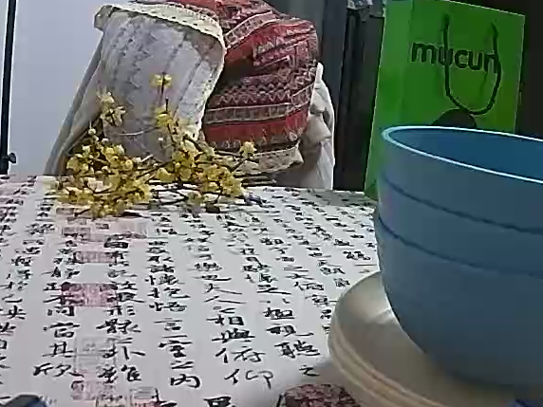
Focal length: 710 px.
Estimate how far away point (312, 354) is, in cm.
41.2
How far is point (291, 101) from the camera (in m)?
1.438
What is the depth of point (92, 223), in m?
0.671
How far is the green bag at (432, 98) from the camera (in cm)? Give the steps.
True span ≈ 19.2 cm
Endpoints: (375, 92), (516, 108)
Span in pixels = √((516 - 375)² + (108 - 92)²) = 142 px
Depth = focal length × true span / span in pixels = 710 × 19.2 / 142 = 96.0 cm
